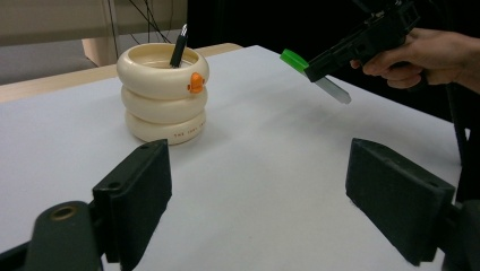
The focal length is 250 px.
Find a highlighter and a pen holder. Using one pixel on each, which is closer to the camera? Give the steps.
Highlighter: pixel (294, 61), depth ≈ 34.7 cm
Pen holder: pixel (163, 96), depth ≈ 25.9 cm
Comparison: 25.9 < 34.7
Closer to the camera: pen holder
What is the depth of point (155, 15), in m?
1.642
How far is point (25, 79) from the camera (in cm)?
163.1
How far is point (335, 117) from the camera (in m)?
0.421
